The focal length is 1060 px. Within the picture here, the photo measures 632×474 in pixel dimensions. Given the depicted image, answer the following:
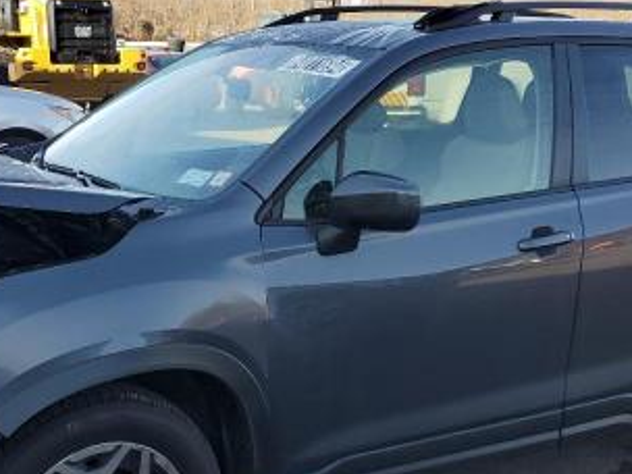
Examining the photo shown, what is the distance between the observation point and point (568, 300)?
3.74 m

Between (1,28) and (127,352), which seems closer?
(127,352)

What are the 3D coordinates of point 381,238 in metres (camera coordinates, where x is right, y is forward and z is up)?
(0.20, 3.33, 0.00)

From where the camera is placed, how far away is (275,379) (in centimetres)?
320

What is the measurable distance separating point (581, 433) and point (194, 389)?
5.09ft

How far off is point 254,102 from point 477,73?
0.78 m

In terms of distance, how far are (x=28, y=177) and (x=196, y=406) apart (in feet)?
2.91

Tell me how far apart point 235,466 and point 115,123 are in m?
1.60

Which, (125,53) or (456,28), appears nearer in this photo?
(456,28)

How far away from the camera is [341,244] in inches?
127

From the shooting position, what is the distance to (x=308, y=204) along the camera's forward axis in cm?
330

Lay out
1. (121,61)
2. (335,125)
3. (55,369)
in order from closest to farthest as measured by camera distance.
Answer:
1. (55,369)
2. (335,125)
3. (121,61)

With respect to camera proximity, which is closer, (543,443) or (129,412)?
(129,412)

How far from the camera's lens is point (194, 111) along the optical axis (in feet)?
13.1

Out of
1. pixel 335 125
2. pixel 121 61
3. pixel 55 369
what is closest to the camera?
pixel 55 369

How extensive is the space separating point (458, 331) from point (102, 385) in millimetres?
1203

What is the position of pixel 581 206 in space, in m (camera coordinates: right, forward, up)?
(0.93, 3.77, 0.10)

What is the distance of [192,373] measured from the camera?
314 centimetres

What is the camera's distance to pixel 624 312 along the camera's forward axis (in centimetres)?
392

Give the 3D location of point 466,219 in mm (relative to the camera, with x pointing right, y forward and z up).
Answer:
(495, 3532, 56)

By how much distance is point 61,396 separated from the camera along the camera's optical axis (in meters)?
2.83

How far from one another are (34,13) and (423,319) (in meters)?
17.6

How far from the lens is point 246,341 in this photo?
10.3 feet
